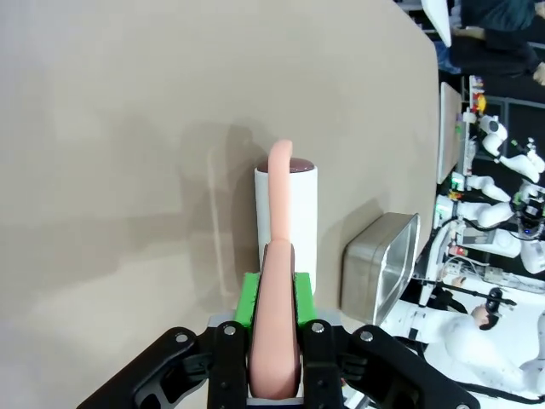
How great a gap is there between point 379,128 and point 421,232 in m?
0.483

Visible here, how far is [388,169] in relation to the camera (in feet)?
1.514

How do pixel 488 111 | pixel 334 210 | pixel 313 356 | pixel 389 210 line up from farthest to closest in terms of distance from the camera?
pixel 488 111 > pixel 389 210 > pixel 334 210 > pixel 313 356

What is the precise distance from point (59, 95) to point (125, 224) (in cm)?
7.5

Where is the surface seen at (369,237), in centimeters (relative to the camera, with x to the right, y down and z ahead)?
(12.4, 3.6, 38.2)

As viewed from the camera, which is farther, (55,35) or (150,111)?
(150,111)

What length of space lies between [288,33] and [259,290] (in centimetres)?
20.0

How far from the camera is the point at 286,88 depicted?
9.26 inches

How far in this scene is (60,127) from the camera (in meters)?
0.115

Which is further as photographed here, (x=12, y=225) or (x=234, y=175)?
(x=234, y=175)

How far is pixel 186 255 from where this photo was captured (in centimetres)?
18.8

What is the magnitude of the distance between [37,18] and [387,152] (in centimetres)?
45.1

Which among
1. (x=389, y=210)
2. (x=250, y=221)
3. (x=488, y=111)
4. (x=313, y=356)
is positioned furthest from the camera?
(x=488, y=111)

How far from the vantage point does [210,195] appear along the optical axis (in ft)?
0.640

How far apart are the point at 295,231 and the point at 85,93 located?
153 mm

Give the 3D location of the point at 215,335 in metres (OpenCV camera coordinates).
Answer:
(-0.022, 0.048, 0.109)

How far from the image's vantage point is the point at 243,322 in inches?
4.65

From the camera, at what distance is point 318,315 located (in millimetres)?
126

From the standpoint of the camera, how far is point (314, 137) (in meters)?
0.279

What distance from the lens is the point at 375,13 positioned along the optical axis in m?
0.359

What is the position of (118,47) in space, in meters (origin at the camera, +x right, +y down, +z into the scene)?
(-0.077, -0.081, 0.128)

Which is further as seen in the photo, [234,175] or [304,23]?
[304,23]

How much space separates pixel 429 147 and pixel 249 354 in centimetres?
77.1
